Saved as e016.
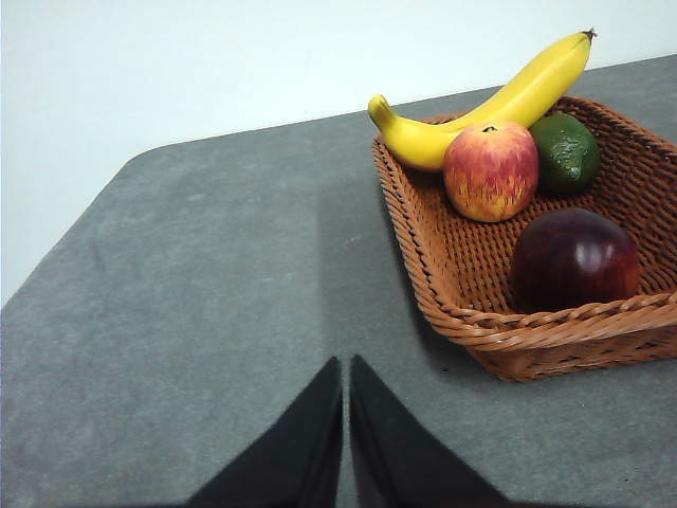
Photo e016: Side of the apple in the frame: right.
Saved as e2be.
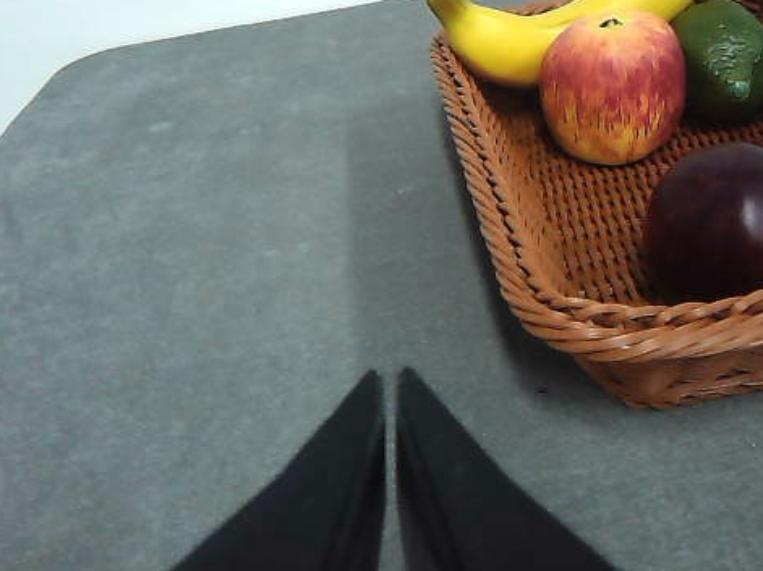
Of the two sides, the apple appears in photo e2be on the right.
